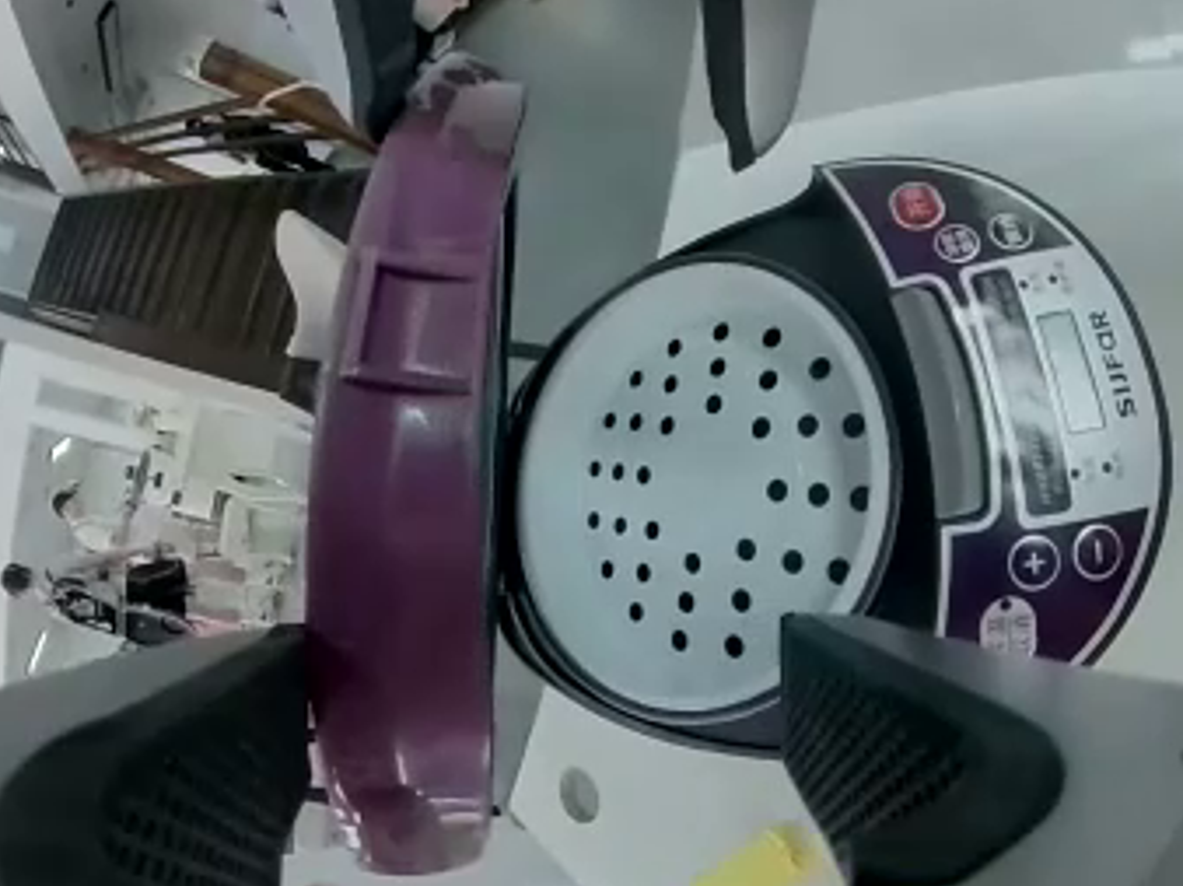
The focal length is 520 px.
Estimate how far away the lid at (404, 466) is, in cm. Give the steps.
True size ≈ 3.2 cm
Edges: (313, 462), (494, 470)
Size in the image = √((494 − 313)² + (470 − 462)²) = 181 px
Distance from the camera = focal length × true size / size in the image = 520 × 3.2 / 181 = 9.2 cm
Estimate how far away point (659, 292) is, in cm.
30.5
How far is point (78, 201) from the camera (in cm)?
358.4
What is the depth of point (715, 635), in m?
0.253
